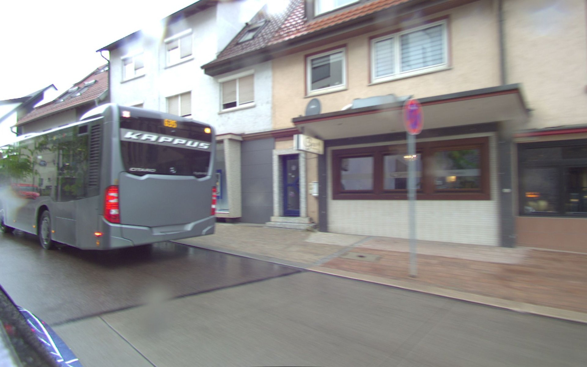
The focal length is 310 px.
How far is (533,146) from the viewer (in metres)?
6.91

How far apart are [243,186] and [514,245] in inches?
328

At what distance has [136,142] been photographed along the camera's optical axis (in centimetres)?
571

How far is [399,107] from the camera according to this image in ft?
21.9

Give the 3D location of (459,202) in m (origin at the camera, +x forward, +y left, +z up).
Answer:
(7.36, -4.10, -0.48)

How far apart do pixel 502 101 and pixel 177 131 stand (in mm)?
6672

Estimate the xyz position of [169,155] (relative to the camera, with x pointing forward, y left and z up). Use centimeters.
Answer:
(632, 248, 54)

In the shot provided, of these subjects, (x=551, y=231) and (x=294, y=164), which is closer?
(x=551, y=231)

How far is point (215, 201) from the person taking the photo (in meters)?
7.38

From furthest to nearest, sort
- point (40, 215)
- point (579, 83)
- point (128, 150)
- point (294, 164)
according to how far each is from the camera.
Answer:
point (294, 164) > point (40, 215) > point (579, 83) > point (128, 150)

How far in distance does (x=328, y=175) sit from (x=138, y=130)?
5338 mm

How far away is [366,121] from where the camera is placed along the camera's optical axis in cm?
759

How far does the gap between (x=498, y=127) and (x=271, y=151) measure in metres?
6.67

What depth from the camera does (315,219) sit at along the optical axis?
9.95 m

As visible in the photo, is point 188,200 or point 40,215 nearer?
point 188,200

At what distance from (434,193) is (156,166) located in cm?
647

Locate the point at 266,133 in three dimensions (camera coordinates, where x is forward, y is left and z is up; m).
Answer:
(10.91, 0.81, 1.71)

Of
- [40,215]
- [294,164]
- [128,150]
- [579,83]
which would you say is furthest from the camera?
[294,164]

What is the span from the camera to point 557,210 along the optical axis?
665 centimetres

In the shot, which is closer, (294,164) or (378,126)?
(378,126)

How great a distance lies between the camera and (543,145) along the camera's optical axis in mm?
6829

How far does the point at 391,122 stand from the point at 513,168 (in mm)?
2797

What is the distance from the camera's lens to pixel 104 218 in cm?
534
